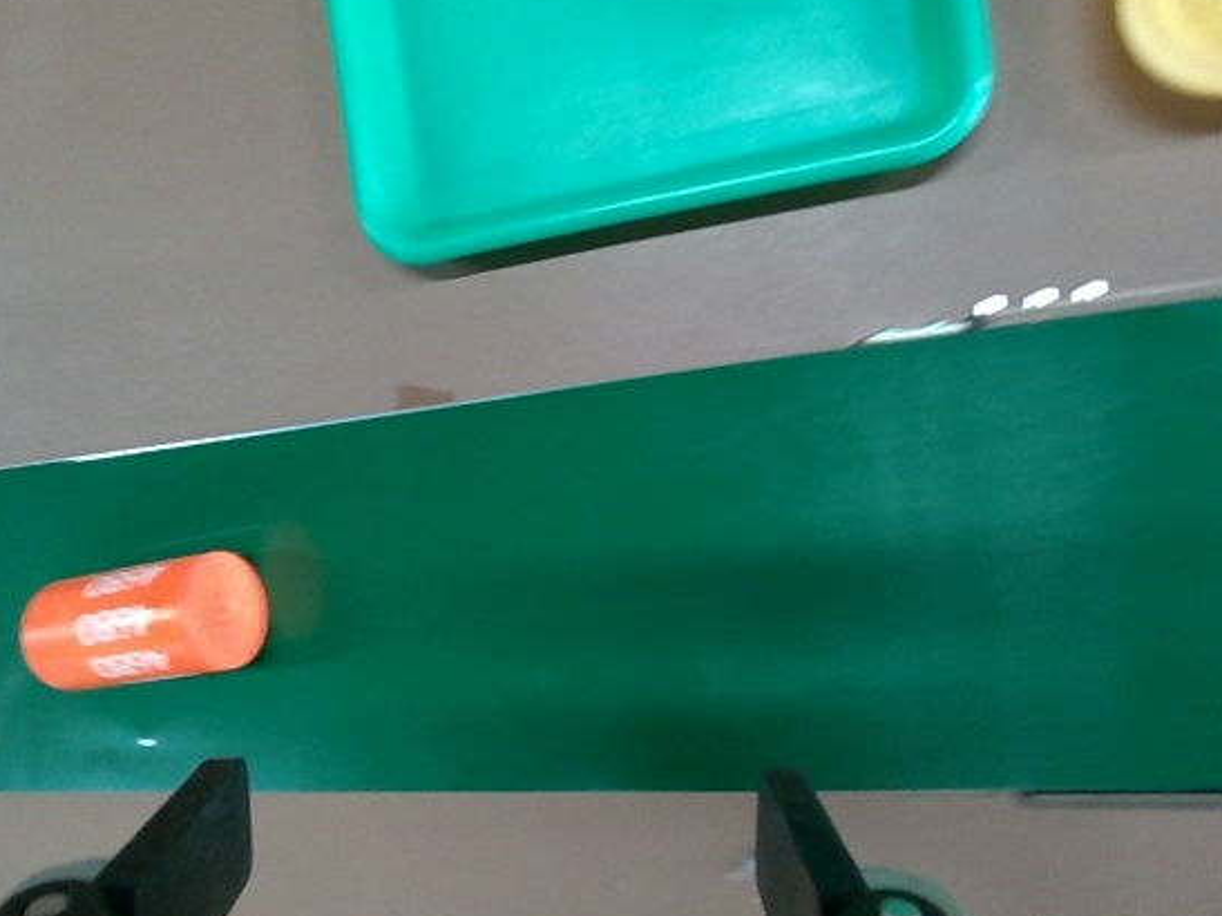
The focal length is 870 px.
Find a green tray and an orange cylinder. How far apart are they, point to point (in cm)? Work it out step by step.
Green tray: at (546, 86), depth ≈ 36.9 cm
Orange cylinder: at (193, 613), depth ≈ 33.6 cm
Gap in the image plane ≈ 26.0 cm
Depth gap = 36.9 − 33.6 = 3.3 cm
Total distance = √(gap in the image plane² + depth gap²) = √(26.0² + 3.3²) = 26.2 cm
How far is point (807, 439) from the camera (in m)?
0.287
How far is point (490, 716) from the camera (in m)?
0.328
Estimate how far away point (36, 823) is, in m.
0.491
